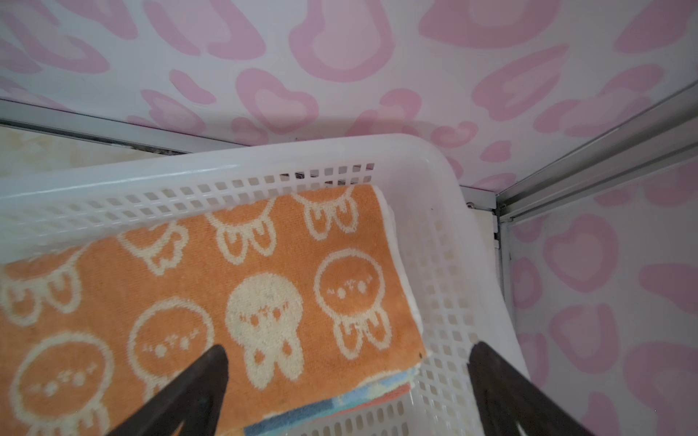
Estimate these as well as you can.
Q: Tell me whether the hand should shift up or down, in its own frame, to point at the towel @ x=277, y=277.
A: The gripper should go down.
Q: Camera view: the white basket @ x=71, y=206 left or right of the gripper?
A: Easy: left.
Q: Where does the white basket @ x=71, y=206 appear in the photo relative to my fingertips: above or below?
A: In the photo, the white basket @ x=71, y=206 is above the fingertips.
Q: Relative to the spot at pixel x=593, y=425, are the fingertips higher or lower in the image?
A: In the image, the fingertips appear higher than the spot at pixel x=593, y=425.
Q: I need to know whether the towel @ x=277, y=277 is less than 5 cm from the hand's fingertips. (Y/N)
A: N
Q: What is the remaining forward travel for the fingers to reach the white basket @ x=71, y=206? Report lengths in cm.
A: 7.1 cm ahead.
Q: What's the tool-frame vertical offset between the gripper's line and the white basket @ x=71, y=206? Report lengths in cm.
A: Go 2.9 cm up.
